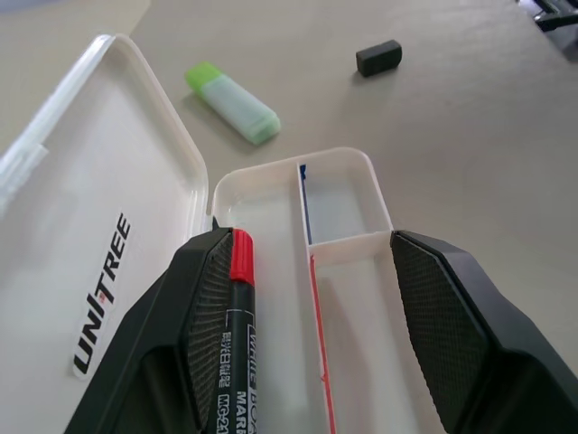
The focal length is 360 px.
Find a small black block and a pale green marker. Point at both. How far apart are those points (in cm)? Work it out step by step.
Small black block: at (376, 59), depth ≈ 25.9 cm
Pale green marker: at (251, 117), depth ≈ 24.9 cm
Offset in the image plane ≈ 10.1 cm
Depth offset = 25.9 - 24.9 = 1.0 cm
Straight-line distance = √(offset in the image plane² + depth offset²) = √(10.1² + 1.0²) = 10.1 cm
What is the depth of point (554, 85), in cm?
21.8
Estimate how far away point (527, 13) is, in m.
0.276
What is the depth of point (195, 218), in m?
0.184
